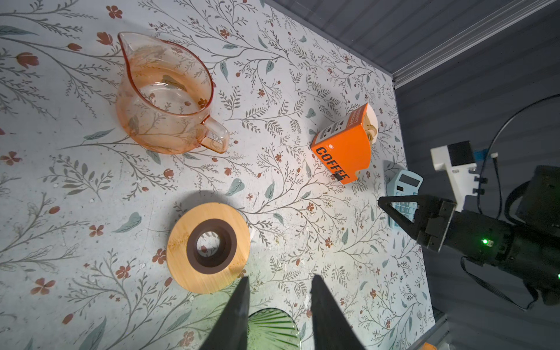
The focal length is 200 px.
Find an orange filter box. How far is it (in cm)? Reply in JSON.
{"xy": [341, 145], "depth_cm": 35.1}
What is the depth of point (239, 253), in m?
0.256
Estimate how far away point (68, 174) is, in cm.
20.2
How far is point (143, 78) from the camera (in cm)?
25.2
